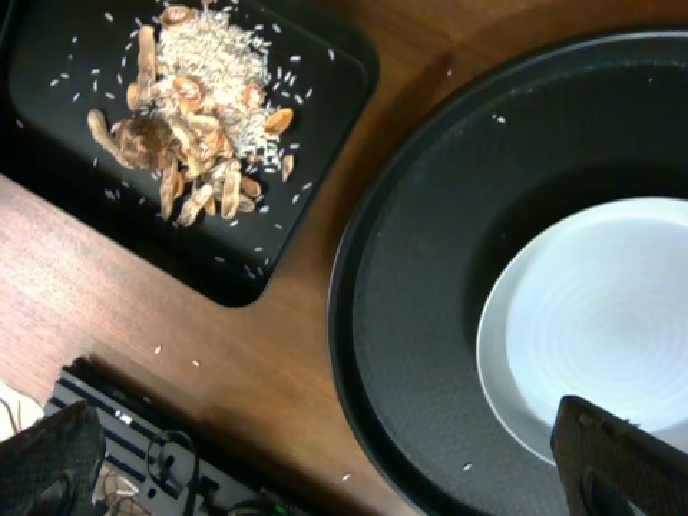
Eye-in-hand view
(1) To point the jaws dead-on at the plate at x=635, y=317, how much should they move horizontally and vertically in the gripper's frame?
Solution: Move 19.3 cm to the right and 9.0 cm down.
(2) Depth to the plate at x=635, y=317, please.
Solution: 29.3 cm or so.
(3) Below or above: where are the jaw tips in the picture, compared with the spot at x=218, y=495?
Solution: In the picture, the jaw tips are above the spot at x=218, y=495.
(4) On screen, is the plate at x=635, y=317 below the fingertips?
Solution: No.
